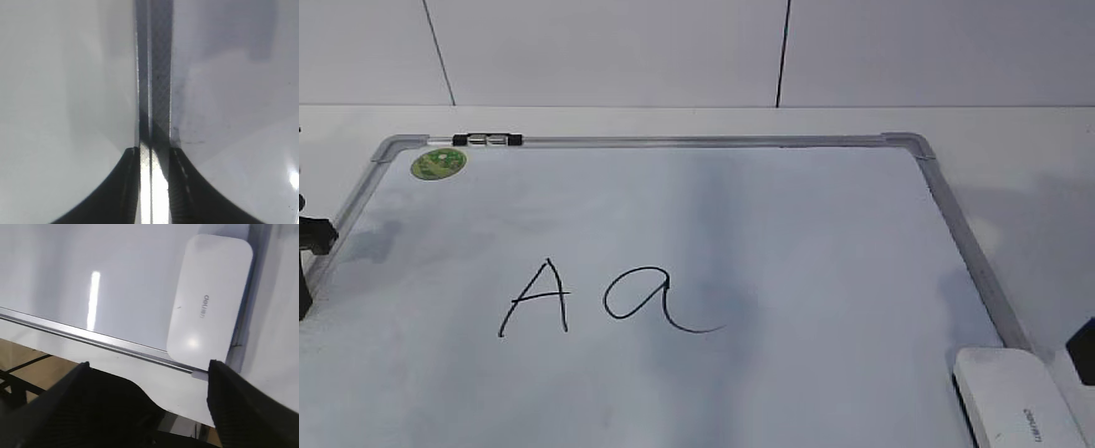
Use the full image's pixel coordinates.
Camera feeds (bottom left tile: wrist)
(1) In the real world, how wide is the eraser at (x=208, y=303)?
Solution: 0.062 m
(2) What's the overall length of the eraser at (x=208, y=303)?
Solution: 0.131 m
